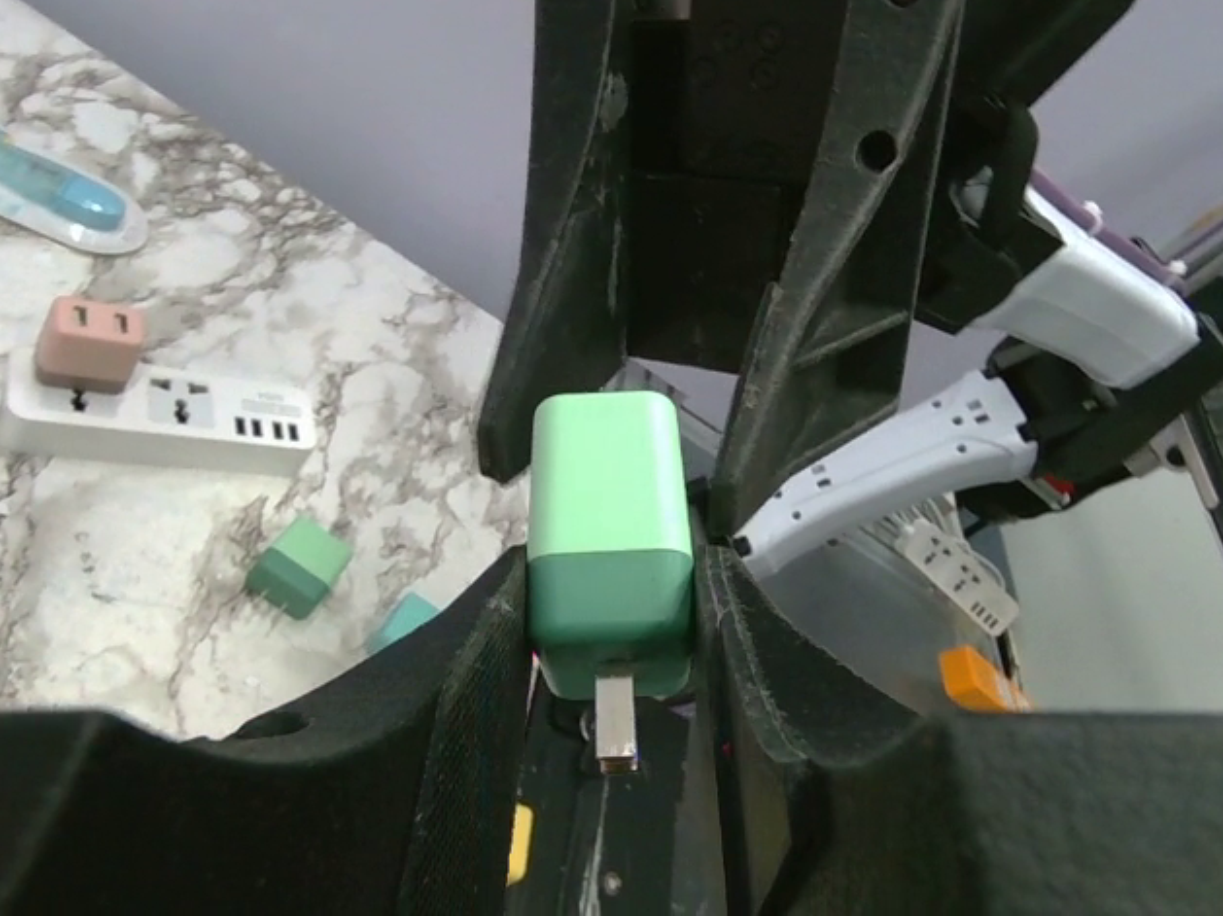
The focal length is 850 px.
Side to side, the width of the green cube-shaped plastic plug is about 1.0 in.
